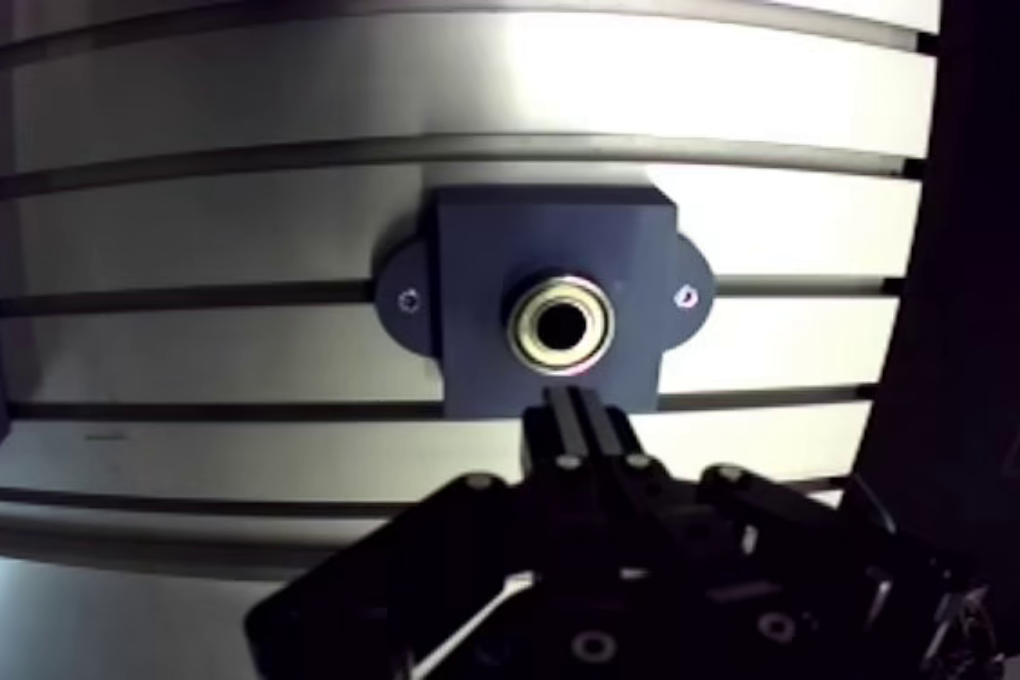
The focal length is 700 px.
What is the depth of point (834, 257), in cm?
23.6
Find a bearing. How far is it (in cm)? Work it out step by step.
Position in the image: (527, 322)
Endpoints: (507, 324), (613, 324)
Span in the image = 613 - 507 = 106 px
True span ~ 3.5 cm
Depth = focal length * true span / span in the image = 700 * 3.5 / 106 = 23.1 cm
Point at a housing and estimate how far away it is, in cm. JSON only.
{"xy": [491, 245], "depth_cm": 21.0}
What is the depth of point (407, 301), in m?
0.235
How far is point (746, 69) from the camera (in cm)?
20.6
